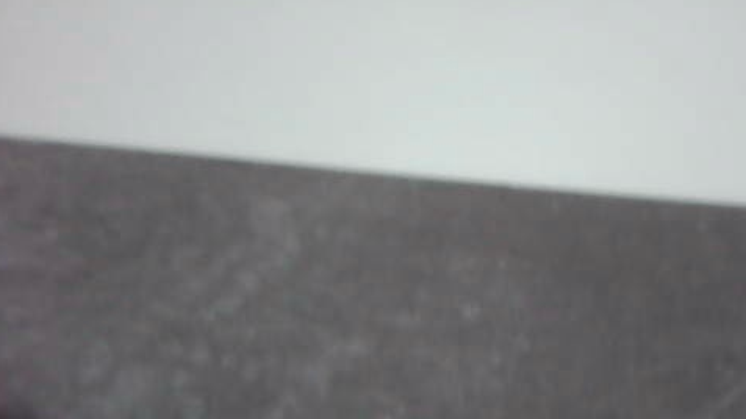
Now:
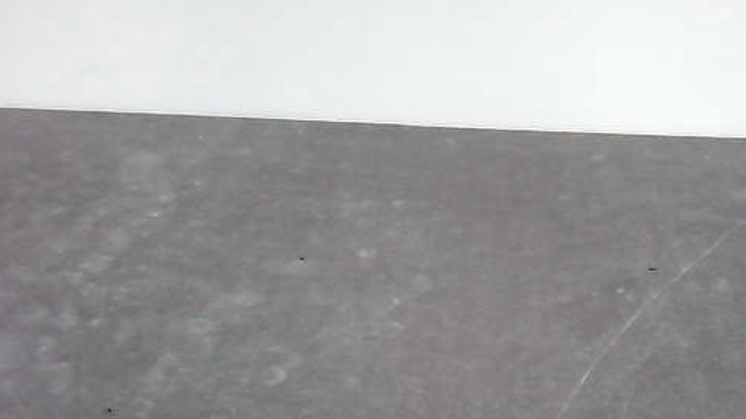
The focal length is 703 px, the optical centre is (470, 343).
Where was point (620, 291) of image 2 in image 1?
[719, 367]
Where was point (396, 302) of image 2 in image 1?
[496, 361]
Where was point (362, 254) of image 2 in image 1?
[466, 311]
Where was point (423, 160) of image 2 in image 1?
[527, 221]
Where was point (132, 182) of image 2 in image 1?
[261, 229]
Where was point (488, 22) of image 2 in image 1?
[600, 94]
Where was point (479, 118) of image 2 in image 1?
[584, 182]
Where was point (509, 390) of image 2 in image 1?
out of view
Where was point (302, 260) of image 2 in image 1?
[410, 313]
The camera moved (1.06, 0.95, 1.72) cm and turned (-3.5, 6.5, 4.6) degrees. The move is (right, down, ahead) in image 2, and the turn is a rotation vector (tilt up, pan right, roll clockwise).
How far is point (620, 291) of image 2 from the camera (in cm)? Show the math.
Match in image 1: (719, 367)
Lens distortion: small
With the camera's turn undone = (719, 367) rotated by (3.5, -6.5, -4.6) degrees = (632, 308)
Parallax in y = 308 - 291 = 17 px
Pixels from centre = 308 - 343 = -35 px
Depth = (focal length * move down - pixels from centre * move ahead) / parallax = (703 * 0.95 - (-35) * 1.72) / 17 = (667.85 - (-60.2)) / 17 = 728.05 / 17 = 42.8 cm
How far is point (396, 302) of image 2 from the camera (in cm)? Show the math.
Match in image 1: (496, 361)
Lens distortion: small
With the camera's turn undone = (496, 361) rotated by (3.5, -6.5, -4.6) degrees = (416, 319)
Parallax in x = 416 - 396 = 20 px
Pixels from centre = 416 - 470 = -54 px
Depth = (focal length * move right - pixels from centre * move ahead) / parallax = (703 * 1.06 - (-54) * 1.72) / 20 = (745.18 - (-92.88)) / 20 = 838.06 / 20 = 41.9 cm
